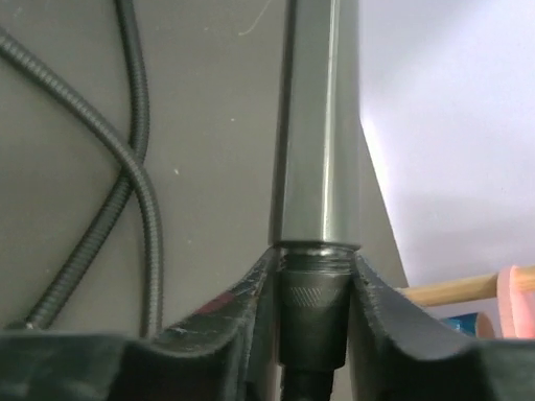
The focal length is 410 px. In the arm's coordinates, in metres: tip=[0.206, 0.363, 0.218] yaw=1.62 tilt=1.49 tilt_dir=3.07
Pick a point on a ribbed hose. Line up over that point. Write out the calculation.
Ribbed hose: at (103, 135)
Going straight down, the gripper lands at: (55, 327)
Error right in the picture: about -0.016 m, ignoring height (the point only appears right of the landing spot because of the viewpoint)
Error up in the picture: about 0.131 m
Picture right, in the arm's axes = (cos(yaw), sin(yaw)) = (cos(1.62), sin(1.62)) = (-0.049, 0.999)
Picture up, in the arm's axes = (-sin(yaw), cos(yaw)) = (-0.999, -0.049)
Move = error right * picture right + error up * picture up = -0.016 * (-0.049, 0.999) + 0.131 * (-0.999, -0.049) = (-0.130, -0.022) m
Goal = tip + move = (0.206, 0.363) + (-0.130, -0.022) = (0.076, 0.341) m
Distance to move = sqrt((-0.130)^2 + (-0.022)^2) = 0.132 m
Lined up to begin with (within 0.02 m)? 0.132 >= 0.02, so no
